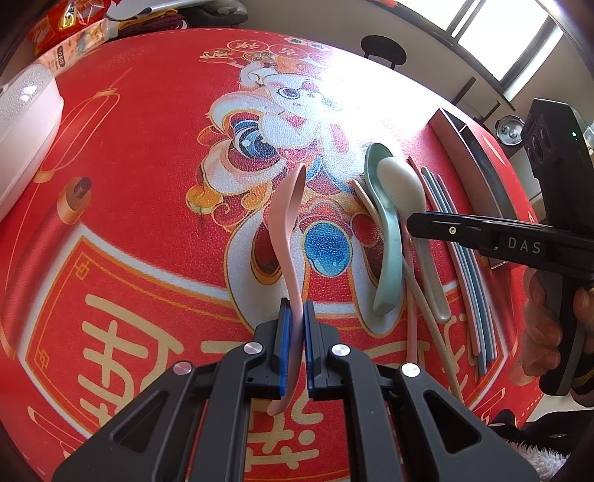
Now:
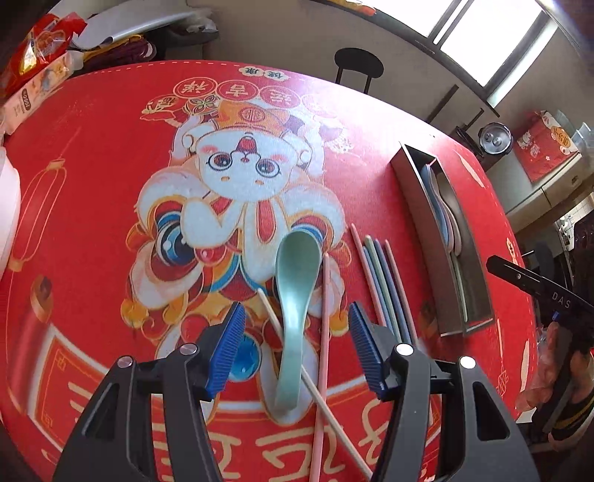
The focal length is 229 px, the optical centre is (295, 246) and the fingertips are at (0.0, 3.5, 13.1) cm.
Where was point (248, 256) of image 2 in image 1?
[329, 160]
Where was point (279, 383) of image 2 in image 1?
[383, 275]
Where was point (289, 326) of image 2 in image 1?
[388, 218]
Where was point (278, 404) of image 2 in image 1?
[384, 297]
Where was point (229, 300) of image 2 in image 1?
[315, 192]
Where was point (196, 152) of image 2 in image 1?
[264, 84]
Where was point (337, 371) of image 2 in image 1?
[420, 277]
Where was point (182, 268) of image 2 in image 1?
[264, 162]
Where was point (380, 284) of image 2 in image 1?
[441, 205]
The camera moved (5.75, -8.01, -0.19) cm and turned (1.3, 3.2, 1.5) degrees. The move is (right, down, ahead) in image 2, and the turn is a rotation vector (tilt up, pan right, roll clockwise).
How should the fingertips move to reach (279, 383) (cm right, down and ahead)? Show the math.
In image 1: (383, 275)
Lens distortion: too large to triangulate
Depth by eye ≈ 14.2 cm
Right of the camera ≈ -1.1 cm
Down from the camera ≈ 9.8 cm
From the fingertips = (right, down, depth) - fingertips = (-1.1, 9.8, 14.2) - (0.0, 3.5, 13.1) = (-1.1, 6.3, 1.1) cm
Between the fingers? no
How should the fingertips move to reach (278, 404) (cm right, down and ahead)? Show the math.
In image 1: (384, 297)
Lens distortion: too large to triangulate
Depth by eye ≈ 14.2 cm
Right of the camera ≈ -1.2 cm
Down from the camera ≈ 11.8 cm
From the fingertips = (right, down, depth) - fingertips = (-1.2, 11.8, 14.2) - (0.0, 3.5, 13.1) = (-1.2, 8.3, 1.1) cm
Between the fingers? no
